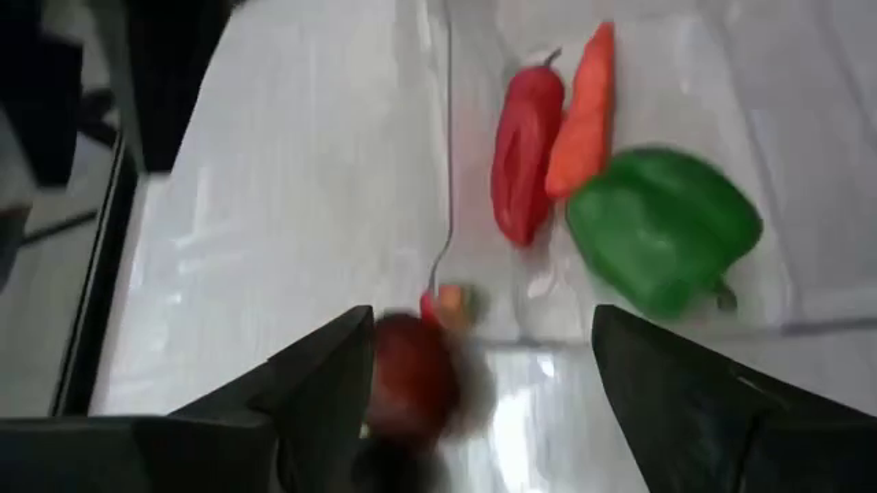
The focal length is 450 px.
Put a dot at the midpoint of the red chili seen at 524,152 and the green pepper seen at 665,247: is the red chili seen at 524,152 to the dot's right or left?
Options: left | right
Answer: left
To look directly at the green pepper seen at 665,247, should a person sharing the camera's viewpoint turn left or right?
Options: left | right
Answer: right
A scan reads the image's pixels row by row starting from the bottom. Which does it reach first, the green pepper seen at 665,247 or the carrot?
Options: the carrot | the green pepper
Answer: the green pepper
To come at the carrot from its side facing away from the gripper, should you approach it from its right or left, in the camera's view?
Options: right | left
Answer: right
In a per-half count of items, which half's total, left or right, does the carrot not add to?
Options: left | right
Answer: left
